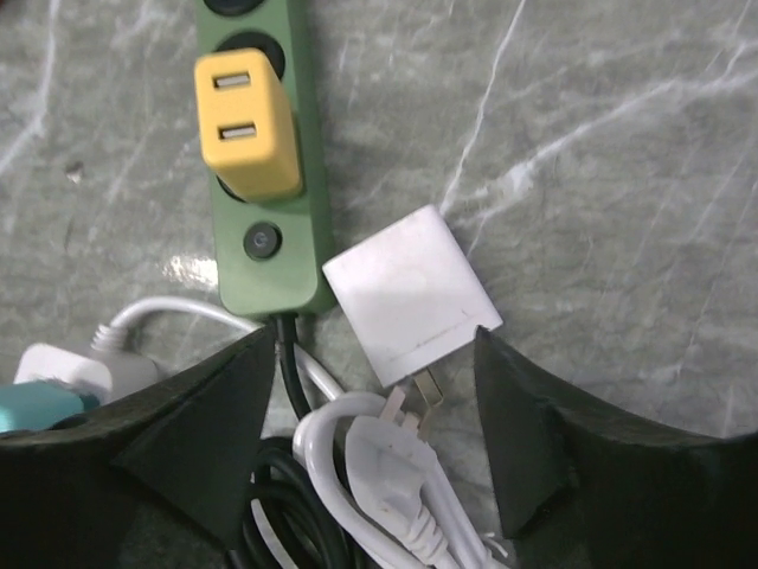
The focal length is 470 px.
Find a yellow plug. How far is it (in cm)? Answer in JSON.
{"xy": [249, 145], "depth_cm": 15.1}
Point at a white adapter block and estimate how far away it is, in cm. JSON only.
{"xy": [415, 301], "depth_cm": 18.2}
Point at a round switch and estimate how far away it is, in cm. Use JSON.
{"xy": [264, 236], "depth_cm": 19.6}
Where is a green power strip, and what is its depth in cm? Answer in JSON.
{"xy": [286, 281], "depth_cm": 19.4}
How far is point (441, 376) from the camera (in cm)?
20.8
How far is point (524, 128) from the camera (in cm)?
21.4
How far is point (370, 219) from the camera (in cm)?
22.1
